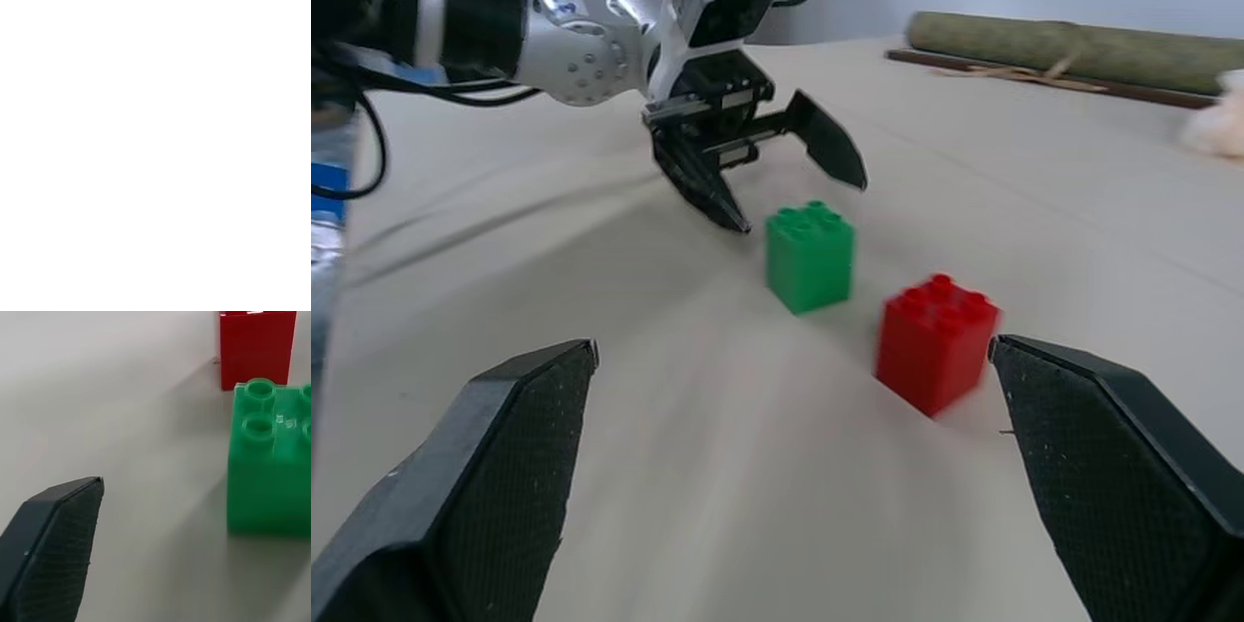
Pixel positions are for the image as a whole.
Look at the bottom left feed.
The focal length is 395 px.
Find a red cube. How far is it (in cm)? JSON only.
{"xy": [256, 327], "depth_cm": 17.0}
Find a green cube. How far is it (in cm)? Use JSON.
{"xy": [284, 455], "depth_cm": 10.9}
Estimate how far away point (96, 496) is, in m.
0.10
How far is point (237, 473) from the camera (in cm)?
11.1
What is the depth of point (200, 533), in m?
0.13
